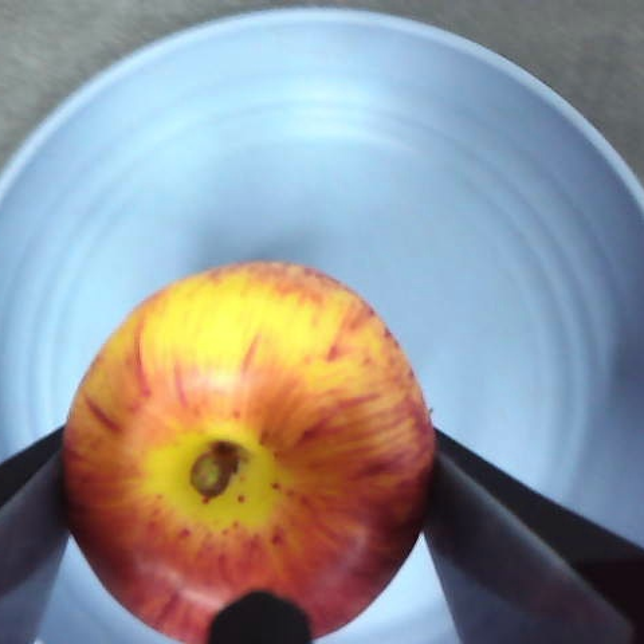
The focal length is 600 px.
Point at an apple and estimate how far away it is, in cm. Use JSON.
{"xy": [247, 452], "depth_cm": 10.0}
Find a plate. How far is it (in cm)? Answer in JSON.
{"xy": [369, 148], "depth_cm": 18.4}
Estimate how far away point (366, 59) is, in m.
0.17
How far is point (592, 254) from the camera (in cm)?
17.1
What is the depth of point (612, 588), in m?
0.07
